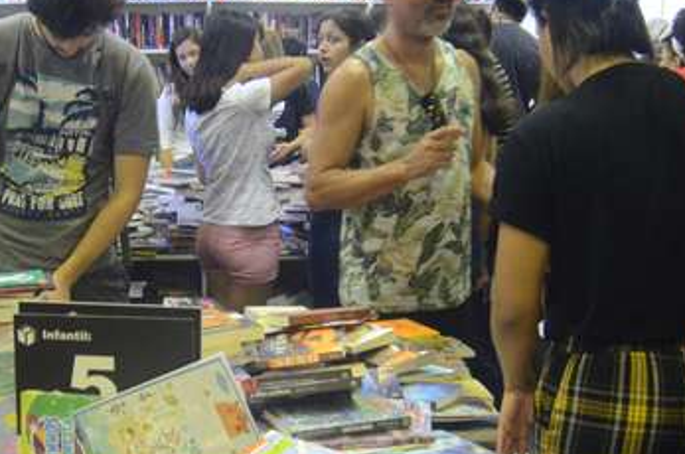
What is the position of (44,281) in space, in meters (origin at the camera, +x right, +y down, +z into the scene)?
(-0.51, 0.09, 1.65)

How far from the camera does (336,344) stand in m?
1.92

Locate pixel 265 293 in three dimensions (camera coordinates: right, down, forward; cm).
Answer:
(-29, 25, 367)

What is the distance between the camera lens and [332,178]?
93.1 inches

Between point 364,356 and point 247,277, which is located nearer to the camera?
point 364,356

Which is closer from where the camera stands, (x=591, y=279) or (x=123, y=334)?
(x=123, y=334)

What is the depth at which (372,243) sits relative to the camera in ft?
8.04

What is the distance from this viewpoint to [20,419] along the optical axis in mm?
1376

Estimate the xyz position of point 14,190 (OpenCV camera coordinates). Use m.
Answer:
(-0.75, -0.08, 2.21)

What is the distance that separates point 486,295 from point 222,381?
196 centimetres

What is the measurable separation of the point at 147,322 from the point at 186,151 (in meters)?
4.16

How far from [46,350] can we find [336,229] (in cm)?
213

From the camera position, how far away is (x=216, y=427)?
1341 mm

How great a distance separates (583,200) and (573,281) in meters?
0.14

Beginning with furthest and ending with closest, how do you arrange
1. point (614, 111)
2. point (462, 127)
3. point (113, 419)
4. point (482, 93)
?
point (482, 93) > point (462, 127) > point (614, 111) > point (113, 419)

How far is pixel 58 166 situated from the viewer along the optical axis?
2215mm

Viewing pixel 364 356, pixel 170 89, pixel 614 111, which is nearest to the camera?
pixel 614 111

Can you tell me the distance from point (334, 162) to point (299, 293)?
71.7 inches

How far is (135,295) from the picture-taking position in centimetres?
362

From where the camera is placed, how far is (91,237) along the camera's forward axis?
221 centimetres

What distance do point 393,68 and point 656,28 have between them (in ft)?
12.4

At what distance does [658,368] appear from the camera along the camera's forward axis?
1.65 meters
